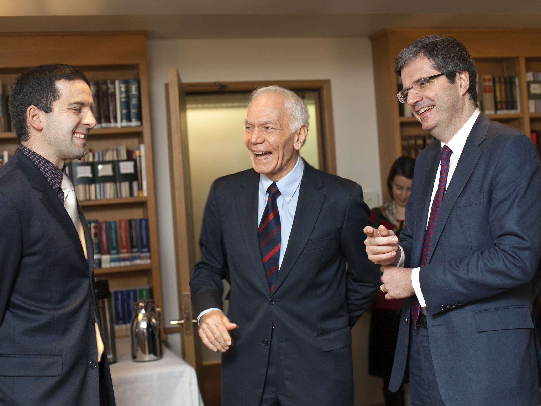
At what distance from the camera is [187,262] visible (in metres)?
2.62

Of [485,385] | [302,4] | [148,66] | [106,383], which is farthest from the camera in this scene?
[148,66]

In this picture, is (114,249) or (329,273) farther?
(114,249)

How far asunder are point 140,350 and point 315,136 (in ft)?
8.57

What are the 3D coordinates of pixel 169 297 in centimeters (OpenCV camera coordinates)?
(-81, 76, 389)

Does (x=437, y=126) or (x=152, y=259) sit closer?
(x=437, y=126)

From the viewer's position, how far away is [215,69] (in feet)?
13.0

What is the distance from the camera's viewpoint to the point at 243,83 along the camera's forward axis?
3.98m

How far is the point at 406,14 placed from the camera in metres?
3.57

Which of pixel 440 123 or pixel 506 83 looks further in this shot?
pixel 506 83

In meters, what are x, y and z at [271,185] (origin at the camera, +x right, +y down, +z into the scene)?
(0.00, -0.07, 1.92)

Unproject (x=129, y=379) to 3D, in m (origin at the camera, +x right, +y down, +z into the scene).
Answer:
(-0.70, 0.88, 2.42)

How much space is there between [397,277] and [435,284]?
0.43 ft

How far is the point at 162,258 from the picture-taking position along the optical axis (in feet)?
12.7

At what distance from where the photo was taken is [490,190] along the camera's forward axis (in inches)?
55.4

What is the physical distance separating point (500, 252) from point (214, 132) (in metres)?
3.91

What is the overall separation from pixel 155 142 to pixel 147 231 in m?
0.71

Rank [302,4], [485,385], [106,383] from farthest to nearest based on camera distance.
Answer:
1. [302,4]
2. [106,383]
3. [485,385]

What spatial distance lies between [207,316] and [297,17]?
8.48ft

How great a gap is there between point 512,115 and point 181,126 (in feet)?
9.14

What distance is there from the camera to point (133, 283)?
390cm

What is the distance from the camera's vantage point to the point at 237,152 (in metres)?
4.95

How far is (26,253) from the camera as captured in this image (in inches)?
57.1
